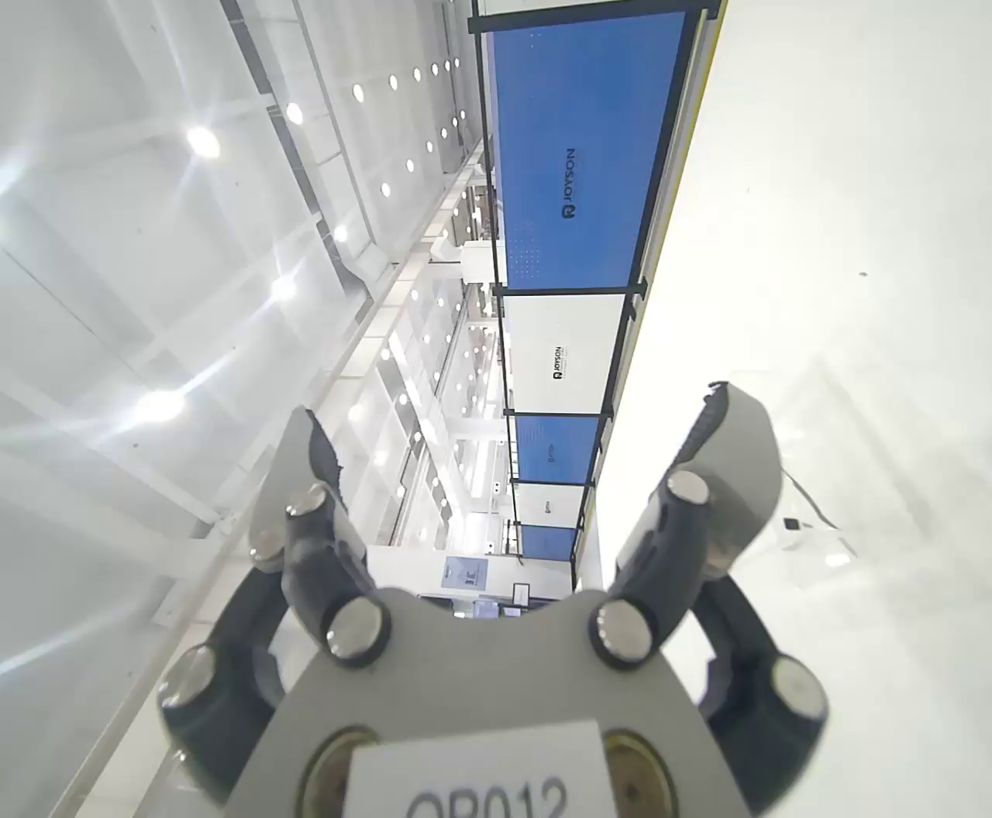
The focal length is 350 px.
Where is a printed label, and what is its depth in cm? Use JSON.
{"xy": [472, 766], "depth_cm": 4.4}
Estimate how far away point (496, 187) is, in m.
2.108
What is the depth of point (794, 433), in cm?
21.1
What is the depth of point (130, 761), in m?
2.672
